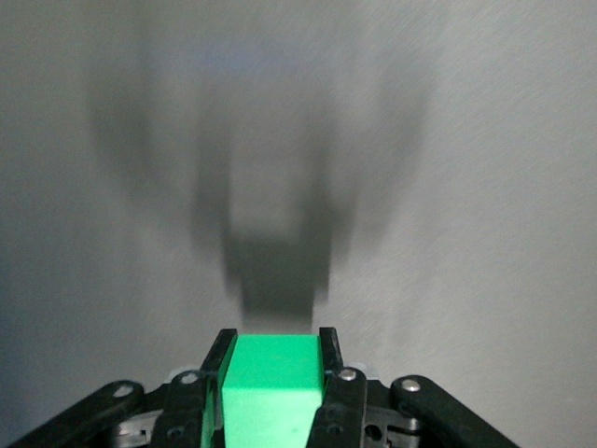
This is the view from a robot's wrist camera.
**Question:** Say the depth of the green cube @ [270, 382]. Answer in millimetres. Leave out the unit.
**Answer:** 120

**Question:** Depth-wise, how much farther is the spot at [115, 212] than the spot at [118, 63] (millimetres)? Leave out the unit.
**Answer:** 23

**Question:** How much distance separates the camera from the spot at [75, 213] (millimetres)? Leave out the unit.
**Answer:** 173

**Question:** What's the camera's distance to the spot at [490, 259] (millimetres)? Leave out the unit.
**Answer:** 164

**Question:** Along the viewing direction, how far away is the spot at [19, 66] (millimetres)? Leave out the unit.
**Answer:** 153

**Question:** The spot at [133, 92] is how far from the camera (millimetres)? Leave out the unit.
**Answer:** 152

**Question:** Does the spot at [453, 195] lie beyond 70 mm of the camera?
**Answer:** yes

